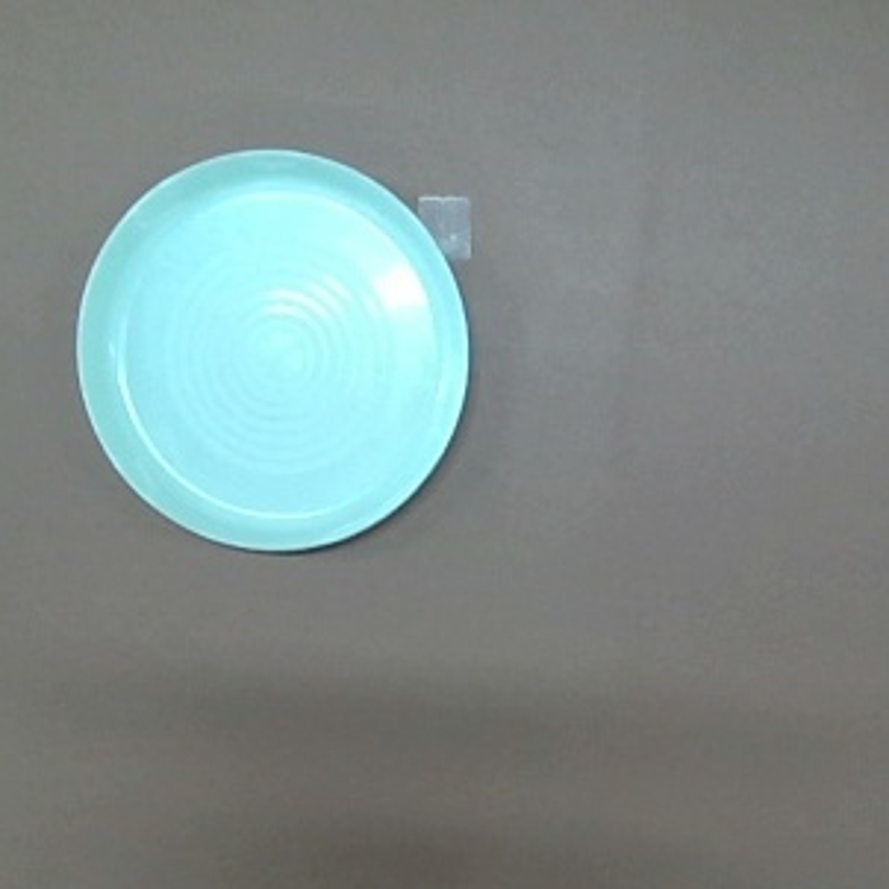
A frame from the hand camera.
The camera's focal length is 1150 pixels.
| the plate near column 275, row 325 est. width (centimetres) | 18.8 |
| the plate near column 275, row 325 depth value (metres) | 0.548 |
